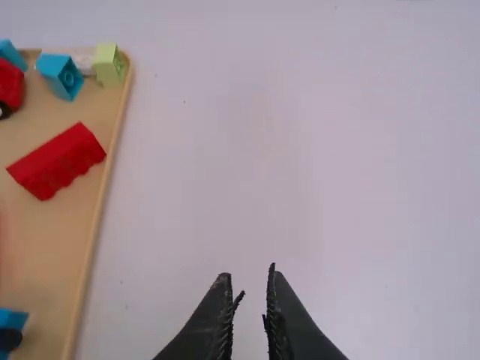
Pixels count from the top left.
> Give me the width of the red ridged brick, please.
0.04 meters
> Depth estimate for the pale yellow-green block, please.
0.29 meters
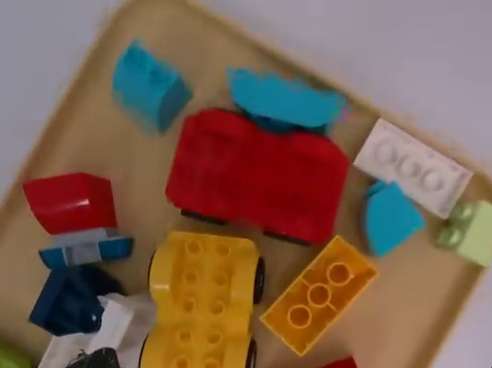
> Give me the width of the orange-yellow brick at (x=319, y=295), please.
0.03 meters
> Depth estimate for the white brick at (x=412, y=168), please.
0.23 meters
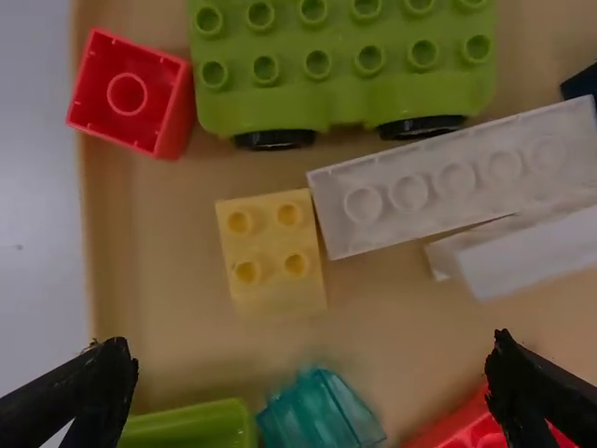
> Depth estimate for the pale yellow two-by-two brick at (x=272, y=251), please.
0.12 meters
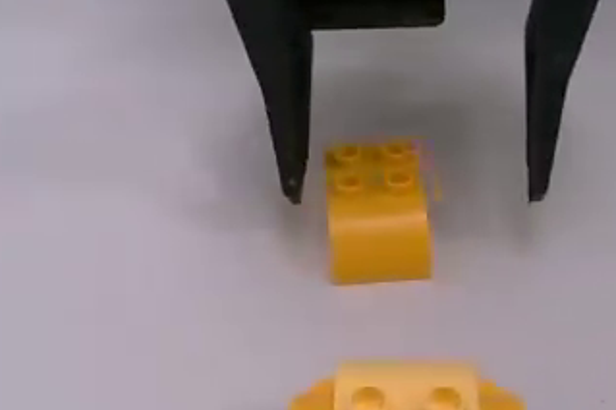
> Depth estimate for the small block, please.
0.24 meters
